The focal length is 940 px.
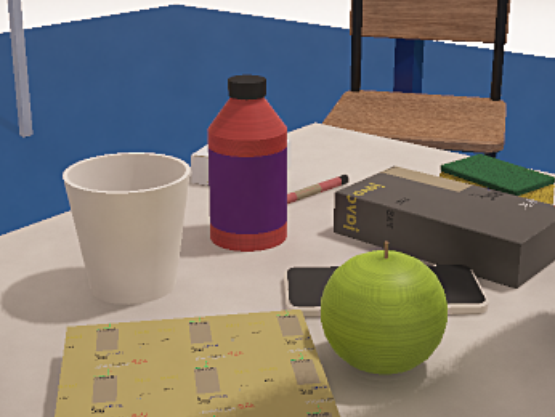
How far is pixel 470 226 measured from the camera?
0.708 metres

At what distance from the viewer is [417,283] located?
1.819 feet

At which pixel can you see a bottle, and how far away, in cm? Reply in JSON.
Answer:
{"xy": [247, 170], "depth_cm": 73.4}

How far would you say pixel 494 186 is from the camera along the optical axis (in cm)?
79.4

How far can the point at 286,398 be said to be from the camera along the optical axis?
0.523 metres

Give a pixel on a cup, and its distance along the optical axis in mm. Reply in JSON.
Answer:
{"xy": [129, 223], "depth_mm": 641}

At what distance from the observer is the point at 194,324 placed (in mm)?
603

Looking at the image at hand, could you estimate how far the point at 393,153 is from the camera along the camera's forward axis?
1.001 meters

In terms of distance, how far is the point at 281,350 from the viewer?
1.876 feet

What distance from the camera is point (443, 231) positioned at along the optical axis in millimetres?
720
